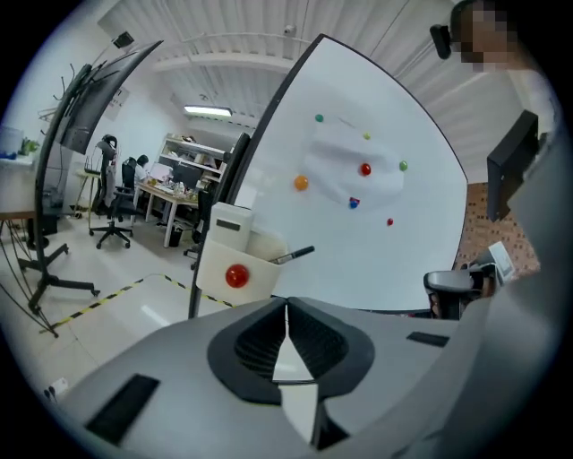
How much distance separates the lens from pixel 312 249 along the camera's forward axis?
0.315m

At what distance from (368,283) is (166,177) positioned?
366.0 centimetres

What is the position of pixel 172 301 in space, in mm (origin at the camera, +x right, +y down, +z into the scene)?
(-1305, 854, 1135)

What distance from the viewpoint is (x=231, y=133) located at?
2.948m

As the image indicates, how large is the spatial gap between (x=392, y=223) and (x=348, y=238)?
180 millimetres

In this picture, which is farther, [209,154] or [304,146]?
[209,154]

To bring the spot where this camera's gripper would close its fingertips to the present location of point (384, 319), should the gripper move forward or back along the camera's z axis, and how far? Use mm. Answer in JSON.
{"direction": "back", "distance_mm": 44}

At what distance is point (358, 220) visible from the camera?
0.334 meters

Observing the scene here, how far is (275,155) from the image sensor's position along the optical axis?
0.905 feet

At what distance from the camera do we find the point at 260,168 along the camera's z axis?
0.275 metres

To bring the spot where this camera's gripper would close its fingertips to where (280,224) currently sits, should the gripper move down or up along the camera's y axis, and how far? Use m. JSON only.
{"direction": "up", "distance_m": 0.058}

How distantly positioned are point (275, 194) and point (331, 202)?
0.443 ft

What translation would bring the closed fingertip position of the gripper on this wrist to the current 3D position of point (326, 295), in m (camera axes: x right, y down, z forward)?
(0.101, 0.138, 0.233)

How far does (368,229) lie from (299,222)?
204mm

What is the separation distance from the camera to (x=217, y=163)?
2.761 m

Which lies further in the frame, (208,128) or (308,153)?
(208,128)

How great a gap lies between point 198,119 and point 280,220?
4.616 m

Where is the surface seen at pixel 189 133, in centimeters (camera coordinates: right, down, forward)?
(-271.7, -260.1, 280.0)

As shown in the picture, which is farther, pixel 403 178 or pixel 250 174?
pixel 403 178

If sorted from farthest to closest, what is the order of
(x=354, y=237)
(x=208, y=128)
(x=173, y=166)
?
(x=208, y=128)
(x=173, y=166)
(x=354, y=237)

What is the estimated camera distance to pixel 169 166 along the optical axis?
7.828ft

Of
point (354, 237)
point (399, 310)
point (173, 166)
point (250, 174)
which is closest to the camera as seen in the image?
point (250, 174)

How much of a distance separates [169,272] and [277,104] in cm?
221.8

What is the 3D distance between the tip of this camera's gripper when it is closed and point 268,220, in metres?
0.200

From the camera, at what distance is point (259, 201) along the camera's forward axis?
0.284 m

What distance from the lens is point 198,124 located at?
9.180 ft

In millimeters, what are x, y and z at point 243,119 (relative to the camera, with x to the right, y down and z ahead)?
(-1056, -2617, 2702)
